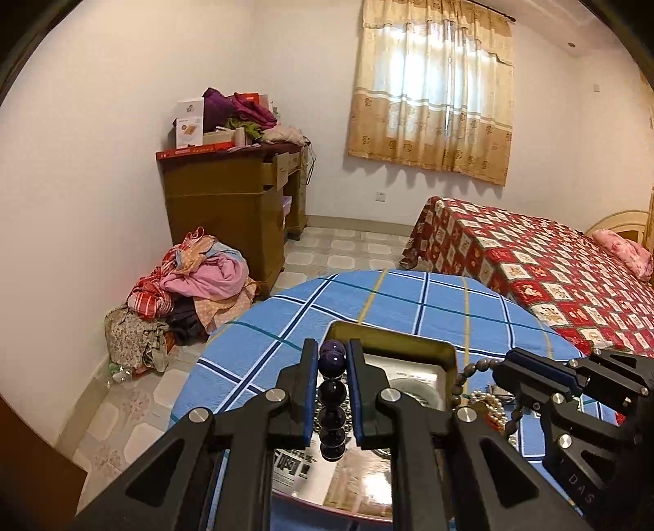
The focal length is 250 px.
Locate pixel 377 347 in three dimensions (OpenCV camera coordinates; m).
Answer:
(0.056, 0.077, 0.283)

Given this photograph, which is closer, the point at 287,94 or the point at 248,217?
the point at 248,217

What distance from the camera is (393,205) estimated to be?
84.22 inches

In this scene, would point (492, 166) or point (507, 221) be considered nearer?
point (507, 221)

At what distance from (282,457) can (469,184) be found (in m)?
2.41

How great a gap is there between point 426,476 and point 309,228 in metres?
2.29

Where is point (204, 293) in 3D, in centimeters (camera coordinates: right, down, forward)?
(-53.8, 5.1, 98.0)

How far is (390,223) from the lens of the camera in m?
2.23

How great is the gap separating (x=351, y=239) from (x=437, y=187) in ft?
3.02

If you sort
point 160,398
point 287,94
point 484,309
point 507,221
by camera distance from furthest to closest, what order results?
point 287,94, point 507,221, point 160,398, point 484,309

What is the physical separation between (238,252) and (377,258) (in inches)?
40.91

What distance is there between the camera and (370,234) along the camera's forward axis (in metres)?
2.24

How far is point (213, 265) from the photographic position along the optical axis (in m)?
1.05

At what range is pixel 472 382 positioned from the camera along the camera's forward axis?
0.828ft

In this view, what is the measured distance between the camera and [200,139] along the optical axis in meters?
0.95

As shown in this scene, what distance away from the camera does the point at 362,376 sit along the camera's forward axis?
0.288 ft

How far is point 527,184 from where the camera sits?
5.707 feet
